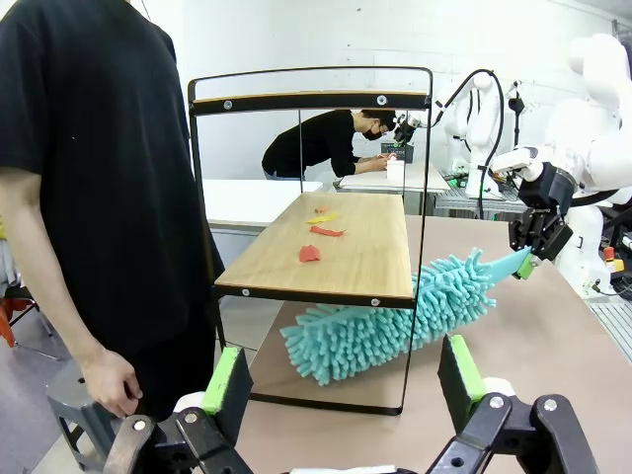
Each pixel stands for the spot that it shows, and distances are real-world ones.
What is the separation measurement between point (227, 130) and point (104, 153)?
232.5cm

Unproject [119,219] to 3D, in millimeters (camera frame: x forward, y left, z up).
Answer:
(442, 271, 31)

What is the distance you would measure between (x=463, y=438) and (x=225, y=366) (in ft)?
0.274

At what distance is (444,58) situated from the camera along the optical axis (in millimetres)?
2973

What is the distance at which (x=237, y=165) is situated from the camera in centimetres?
280.1

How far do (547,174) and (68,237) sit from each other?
68.7 centimetres

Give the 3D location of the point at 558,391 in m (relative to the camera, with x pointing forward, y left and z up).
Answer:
(0.373, -0.325, -0.200)

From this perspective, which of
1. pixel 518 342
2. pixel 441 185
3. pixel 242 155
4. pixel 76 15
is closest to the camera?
pixel 76 15

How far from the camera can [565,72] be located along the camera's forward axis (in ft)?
9.002

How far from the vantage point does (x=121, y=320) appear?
0.468 m

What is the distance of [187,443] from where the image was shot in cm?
8.6

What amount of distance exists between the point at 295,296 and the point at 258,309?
1.943 meters

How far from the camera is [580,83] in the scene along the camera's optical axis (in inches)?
108.15

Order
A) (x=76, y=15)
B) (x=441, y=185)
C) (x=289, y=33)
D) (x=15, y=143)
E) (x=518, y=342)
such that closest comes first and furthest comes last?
(x=15, y=143) < (x=76, y=15) < (x=518, y=342) < (x=441, y=185) < (x=289, y=33)

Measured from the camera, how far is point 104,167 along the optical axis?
407 mm

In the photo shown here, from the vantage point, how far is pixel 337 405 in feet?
1.290

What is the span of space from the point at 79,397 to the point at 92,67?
96.8 cm

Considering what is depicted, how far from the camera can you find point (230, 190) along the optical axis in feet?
4.840

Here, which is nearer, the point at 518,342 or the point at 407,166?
the point at 518,342

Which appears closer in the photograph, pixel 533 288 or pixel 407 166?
pixel 533 288

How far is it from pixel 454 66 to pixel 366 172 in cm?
182.6

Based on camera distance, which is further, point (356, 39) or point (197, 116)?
point (356, 39)

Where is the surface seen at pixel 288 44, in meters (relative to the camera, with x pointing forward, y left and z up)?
(3.171, 0.274, 1.956)
